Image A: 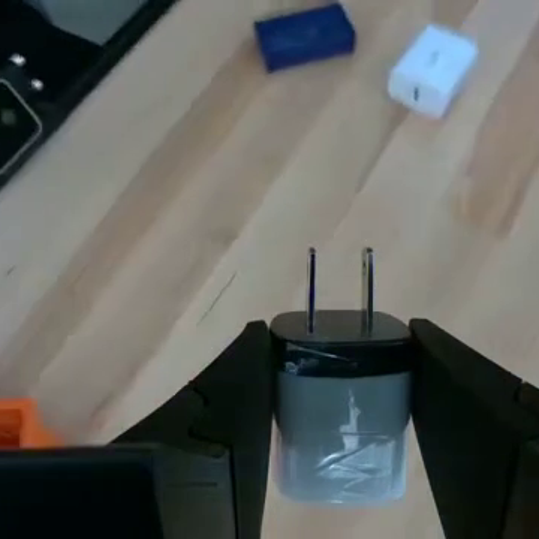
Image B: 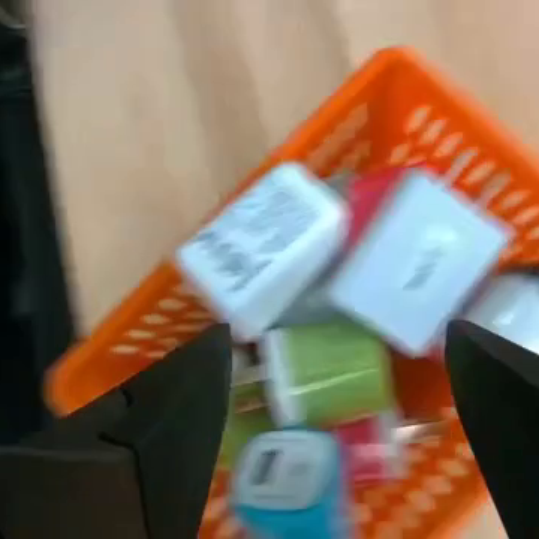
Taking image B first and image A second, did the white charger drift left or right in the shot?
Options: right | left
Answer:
right
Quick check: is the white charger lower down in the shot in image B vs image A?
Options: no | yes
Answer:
yes
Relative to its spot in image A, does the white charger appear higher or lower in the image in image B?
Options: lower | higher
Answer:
lower
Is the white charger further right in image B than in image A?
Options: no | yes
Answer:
no
